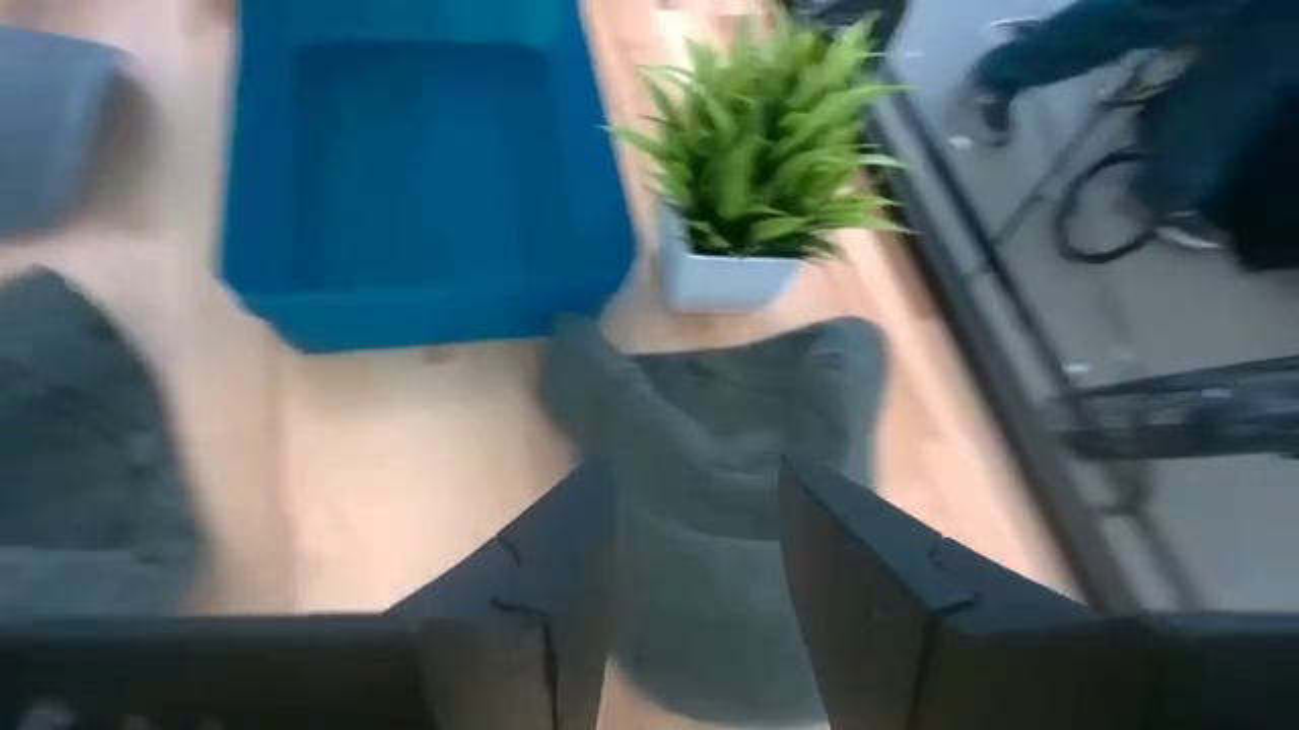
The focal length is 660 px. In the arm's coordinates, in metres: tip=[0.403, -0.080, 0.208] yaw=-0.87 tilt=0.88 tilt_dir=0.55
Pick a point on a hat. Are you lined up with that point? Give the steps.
Hat: pixel (709, 439)
Where the gripper would land if it went straight down: (586, 638)
Error right in the image ≈ 0.045 m
Error up in the image ≈ 0.078 m
Image right, in the arm's axes = (cos(yaw), sin(yaw)) = (cos(-0.87), sin(-0.87)) = (0.645, -0.764)
Image up, in the arm's axes = (-sin(yaw), cos(yaw)) = (0.764, 0.645)
Move = error right × image right + error up × image up = 0.045 × (0.645, -0.764) + 0.078 × (0.764, 0.645) = (0.089, 0.016) m
Goal = tip + move = (0.403, -0.080) + (0.089, 0.016) = (0.492, -0.064) m
Distance to move = √(0.089² + 0.016²) = 0.090 m
Lined up (within 0.02 m)? 0.090 ≥ 0.02, so no
